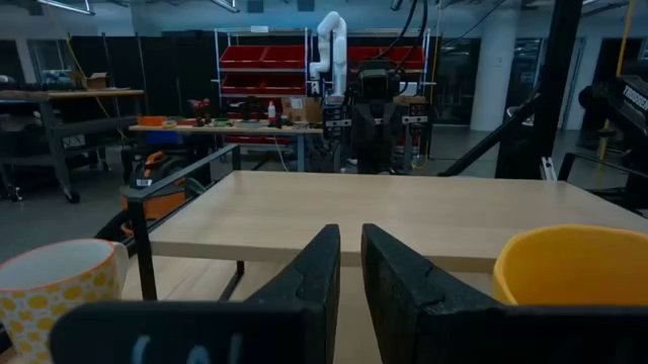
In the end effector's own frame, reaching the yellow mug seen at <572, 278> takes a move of 11.1 cm right, 4.2 cm down and 3.8 cm forward.
